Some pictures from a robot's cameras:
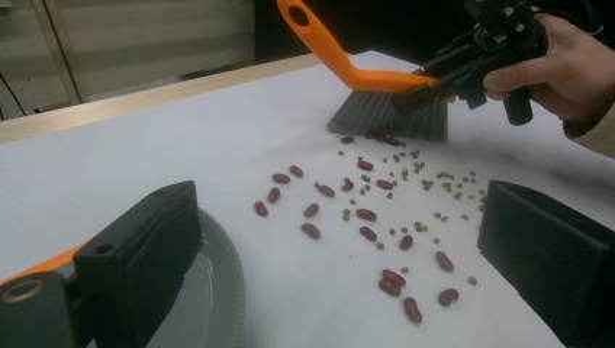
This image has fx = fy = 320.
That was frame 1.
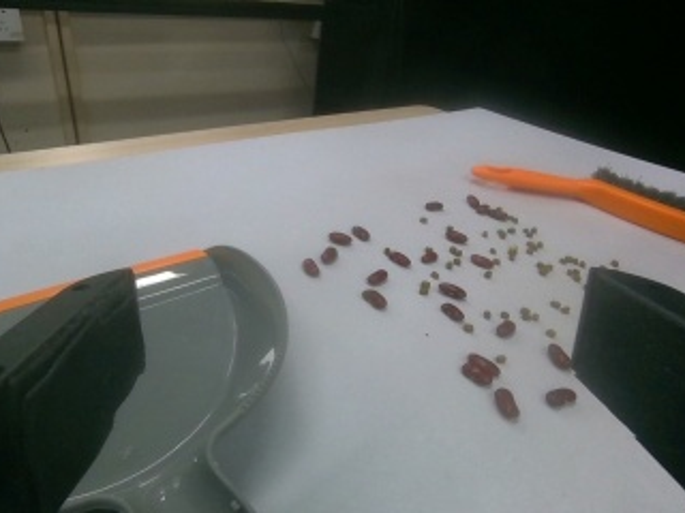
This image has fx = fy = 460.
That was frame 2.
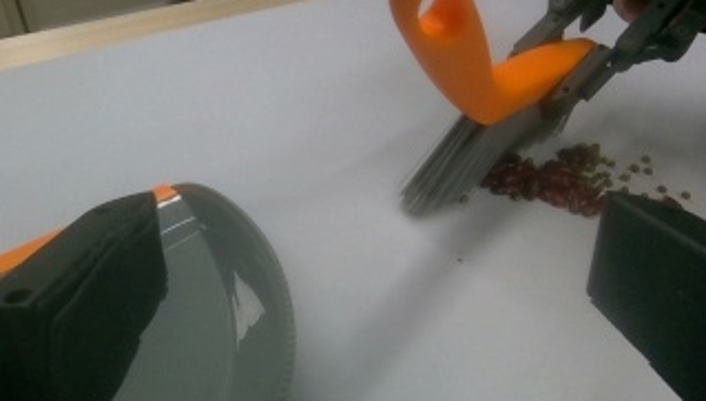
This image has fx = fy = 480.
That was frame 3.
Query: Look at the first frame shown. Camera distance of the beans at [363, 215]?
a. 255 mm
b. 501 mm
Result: a
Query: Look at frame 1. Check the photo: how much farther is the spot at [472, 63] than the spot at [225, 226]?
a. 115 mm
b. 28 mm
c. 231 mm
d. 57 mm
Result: d
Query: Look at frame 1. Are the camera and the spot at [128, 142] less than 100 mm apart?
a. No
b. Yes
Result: a
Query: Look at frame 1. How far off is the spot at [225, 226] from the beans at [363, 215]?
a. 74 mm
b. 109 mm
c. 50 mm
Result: b
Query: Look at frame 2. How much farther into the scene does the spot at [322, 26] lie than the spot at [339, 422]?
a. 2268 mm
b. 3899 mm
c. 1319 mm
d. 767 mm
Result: c
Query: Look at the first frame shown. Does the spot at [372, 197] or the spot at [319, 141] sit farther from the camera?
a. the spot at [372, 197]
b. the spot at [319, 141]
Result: b
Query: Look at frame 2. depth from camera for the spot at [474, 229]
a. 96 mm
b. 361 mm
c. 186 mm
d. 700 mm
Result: b
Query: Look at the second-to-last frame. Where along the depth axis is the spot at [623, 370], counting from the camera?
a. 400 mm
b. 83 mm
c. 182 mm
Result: b
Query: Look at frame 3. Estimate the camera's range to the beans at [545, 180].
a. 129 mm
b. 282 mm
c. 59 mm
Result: b
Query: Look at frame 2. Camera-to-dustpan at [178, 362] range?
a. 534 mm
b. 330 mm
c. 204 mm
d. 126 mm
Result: c
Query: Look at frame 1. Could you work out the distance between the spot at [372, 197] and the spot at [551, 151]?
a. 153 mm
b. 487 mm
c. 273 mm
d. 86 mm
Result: c
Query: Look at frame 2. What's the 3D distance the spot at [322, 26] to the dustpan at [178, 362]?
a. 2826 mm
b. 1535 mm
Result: b
